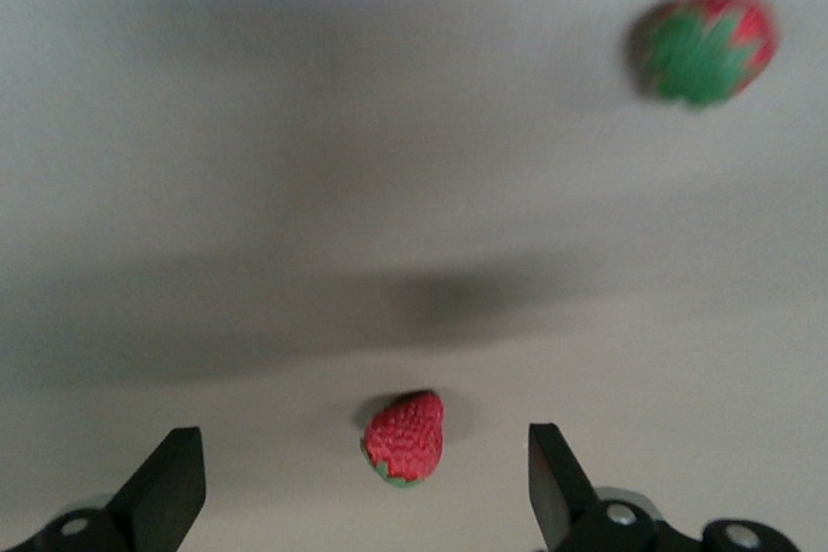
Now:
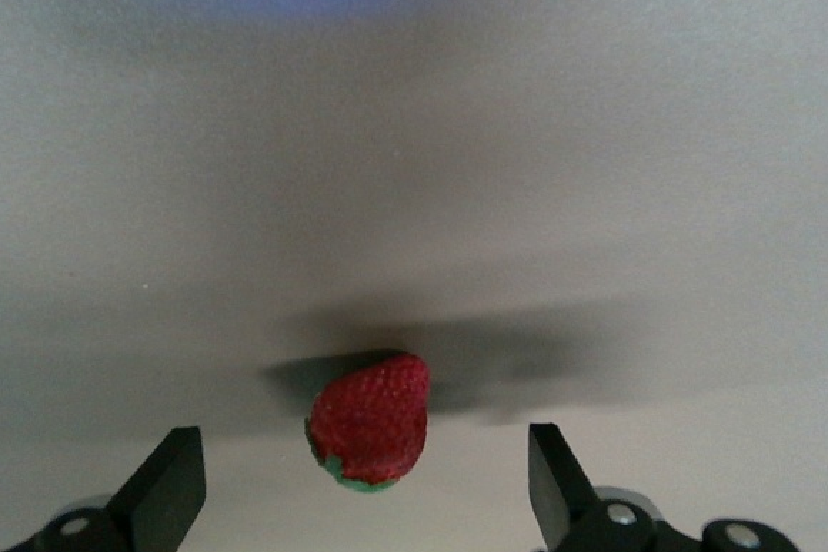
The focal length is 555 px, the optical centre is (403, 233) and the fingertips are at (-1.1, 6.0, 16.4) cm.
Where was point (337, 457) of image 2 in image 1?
[384, 463]
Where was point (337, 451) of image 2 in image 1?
[385, 459]
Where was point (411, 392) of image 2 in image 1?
[433, 420]
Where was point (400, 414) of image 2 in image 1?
[425, 435]
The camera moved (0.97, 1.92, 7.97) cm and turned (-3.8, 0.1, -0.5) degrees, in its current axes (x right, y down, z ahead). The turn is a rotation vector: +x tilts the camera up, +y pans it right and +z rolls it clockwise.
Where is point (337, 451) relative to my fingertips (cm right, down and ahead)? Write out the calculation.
Match in image 1: (385, 459)
Lens distortion: small
Without the rotation = (385, 459) rotated by (3.8, -0.1, 0.5) degrees = (383, 417)
Disparity in x = 383 - 337 = 46 px
Pixels from centre = 383 - 403 = -20 px
Depth = (focal length * move right - pixels from centre * move ahead) / disparity = (555 * 0.97 - (-20) * 7.97) / 46 = (538.35 - (-159.4)) / 46 = 697.75 / 46 = 15.2 cm
Right of the camera = (x - centre x) * depth / focal length = (337 - 403) * 15.2 / 555 = -1.8 cm
Down from the camera = (y - centre y) * depth / focal length = (451 - 233) * 15.2 / 555 = 6.0 cm
From the fingertips = (right, down, depth) - fingertips = (-1.8, 6.0, 15.2) - (-1.1, 6.0, 16.4) = (-0.7, 0.0, -1.2) cm
Would closing now pinch that exact spot? yes
